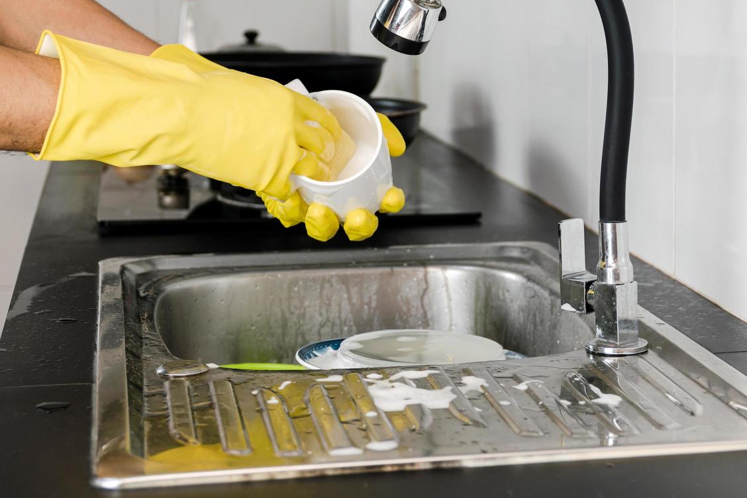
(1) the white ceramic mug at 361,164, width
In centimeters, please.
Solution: Width-wise, the white ceramic mug at 361,164 comes in at 8.1 cm.
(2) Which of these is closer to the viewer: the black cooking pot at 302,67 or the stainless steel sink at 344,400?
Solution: Of the black cooking pot at 302,67 and the stainless steel sink at 344,400, nearest the camera position is the stainless steel sink.
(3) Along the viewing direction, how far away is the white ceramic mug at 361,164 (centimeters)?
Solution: The estimated depth of the white ceramic mug at 361,164 from the camera is 142.8 cm.
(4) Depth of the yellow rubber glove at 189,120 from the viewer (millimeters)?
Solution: Looking through the camera, the yellow rubber glove at 189,120 is about 1287 mm away.
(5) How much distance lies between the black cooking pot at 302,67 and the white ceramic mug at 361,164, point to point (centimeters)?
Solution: A straight line from the black cooking pot at 302,67 to the white ceramic mug at 361,164 would be 70.2 cm long.
